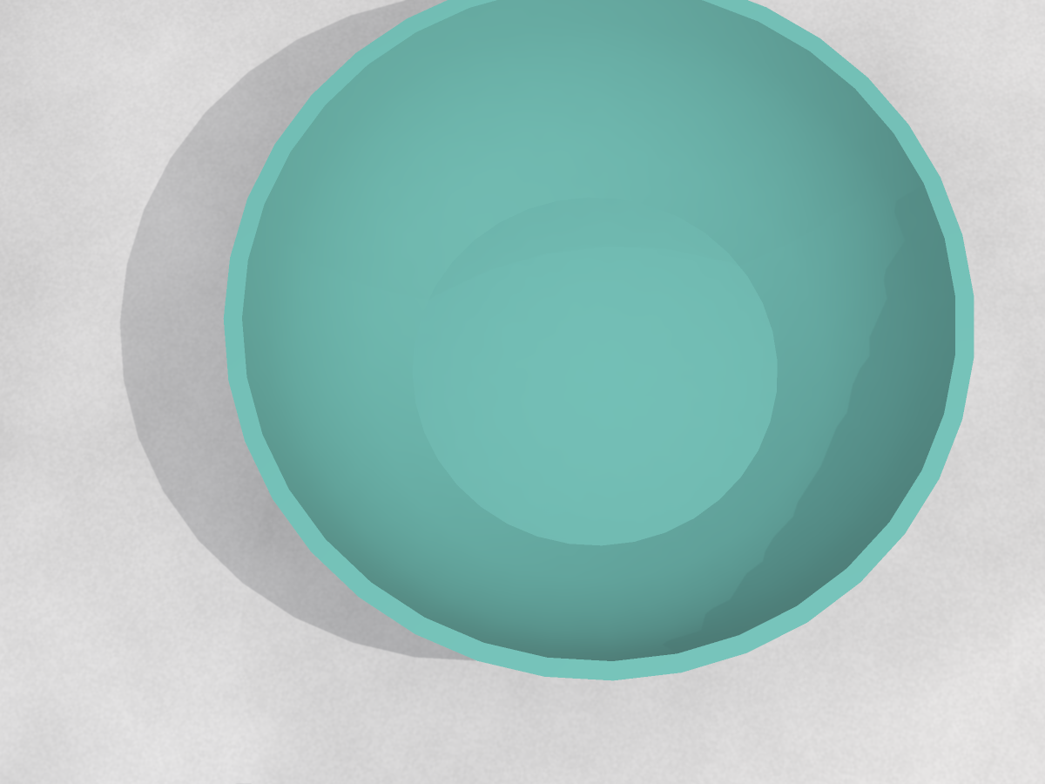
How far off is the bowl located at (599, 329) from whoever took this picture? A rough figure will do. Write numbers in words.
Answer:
Three hundred eighty-two millimetres
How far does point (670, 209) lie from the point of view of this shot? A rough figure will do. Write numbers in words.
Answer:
Three hundred eighty-eight millimetres
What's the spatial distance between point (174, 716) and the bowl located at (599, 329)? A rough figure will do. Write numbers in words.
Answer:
Ninety-nine millimetres
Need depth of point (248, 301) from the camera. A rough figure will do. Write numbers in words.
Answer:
Three hundred fifty-two millimetres
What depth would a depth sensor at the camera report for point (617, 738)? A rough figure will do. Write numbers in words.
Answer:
Three hundred sixty-five millimetres
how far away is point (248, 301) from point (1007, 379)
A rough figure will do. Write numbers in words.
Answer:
One hundred thirty-four millimetres
